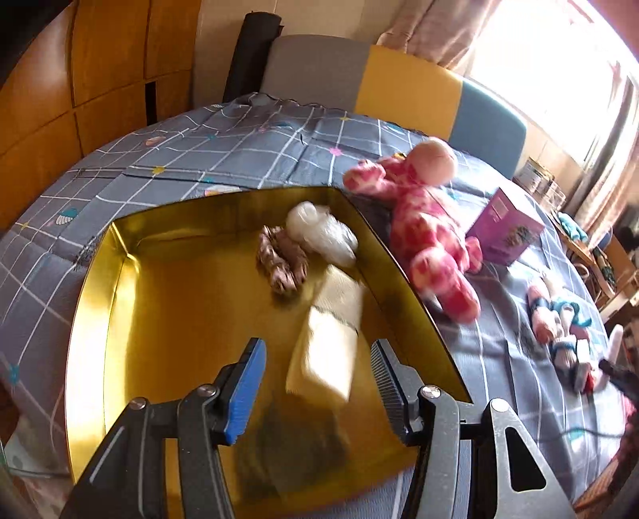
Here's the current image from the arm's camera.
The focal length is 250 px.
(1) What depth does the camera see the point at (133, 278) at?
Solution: approx. 21.3 centimeters
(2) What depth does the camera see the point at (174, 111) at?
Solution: approx. 82.3 centimeters
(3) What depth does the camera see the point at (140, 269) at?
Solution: approx. 22.1 centimeters
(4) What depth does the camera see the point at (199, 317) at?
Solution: approx. 19.9 centimeters
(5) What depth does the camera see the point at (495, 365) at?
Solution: approx. 21.6 centimeters
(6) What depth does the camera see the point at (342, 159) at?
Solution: approx. 46.6 centimeters
